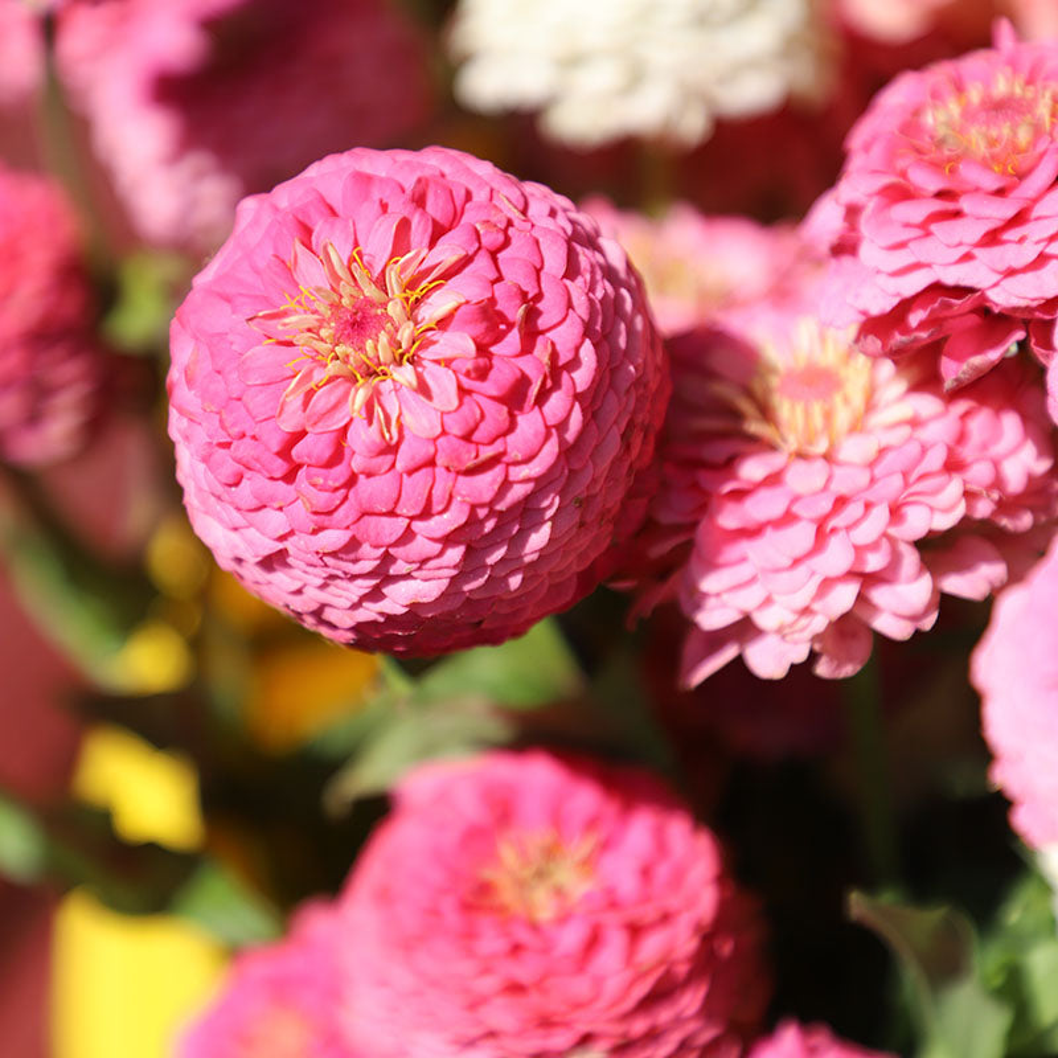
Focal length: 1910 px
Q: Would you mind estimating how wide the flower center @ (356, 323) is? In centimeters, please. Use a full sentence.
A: The width of the flower center @ (356, 323) is 2.3 centimeters.
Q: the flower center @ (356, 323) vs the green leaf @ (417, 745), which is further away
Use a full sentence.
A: When the flower center @ (356, 323) and the green leaf @ (417, 745) are compared by camera distance, the farther is the green leaf.
